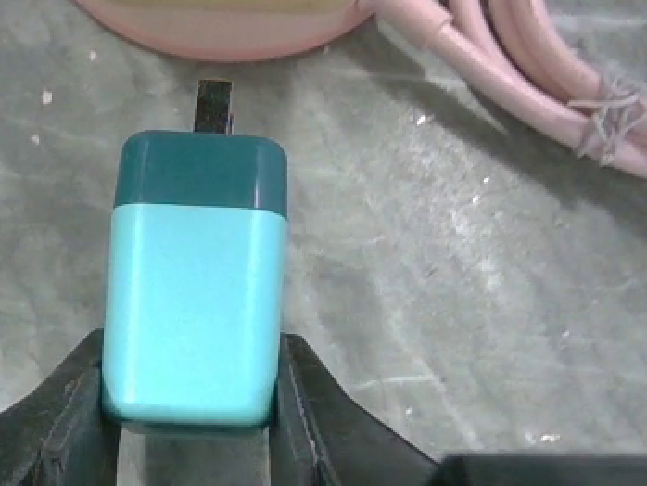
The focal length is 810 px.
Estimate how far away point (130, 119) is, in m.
0.19
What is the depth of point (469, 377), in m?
0.17
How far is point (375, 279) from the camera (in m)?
0.18
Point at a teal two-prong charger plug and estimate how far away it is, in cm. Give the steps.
Location: (199, 219)
Endpoints: (109, 249), (285, 260)
Apparent span = sqrt((285 - 109)^2 + (260 - 249)^2) = 176 px
Real span ≈ 2.6 cm
Distance from the camera = focal length * real span / apparent span = 810 * 2.6 / 176 = 12.0 cm
